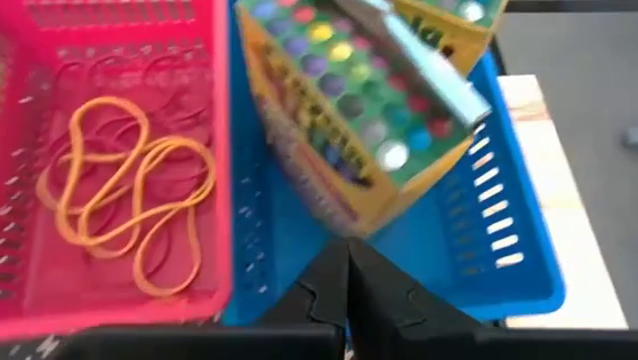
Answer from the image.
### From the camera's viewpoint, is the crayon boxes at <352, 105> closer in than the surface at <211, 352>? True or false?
false

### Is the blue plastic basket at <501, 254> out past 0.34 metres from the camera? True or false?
false

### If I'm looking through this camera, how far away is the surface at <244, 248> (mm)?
roughly 135 millimetres

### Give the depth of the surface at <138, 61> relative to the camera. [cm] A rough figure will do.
roughly 20 centimetres

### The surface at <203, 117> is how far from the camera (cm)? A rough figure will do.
roughly 19 centimetres

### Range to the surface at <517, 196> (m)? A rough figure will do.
roughly 0.14 metres

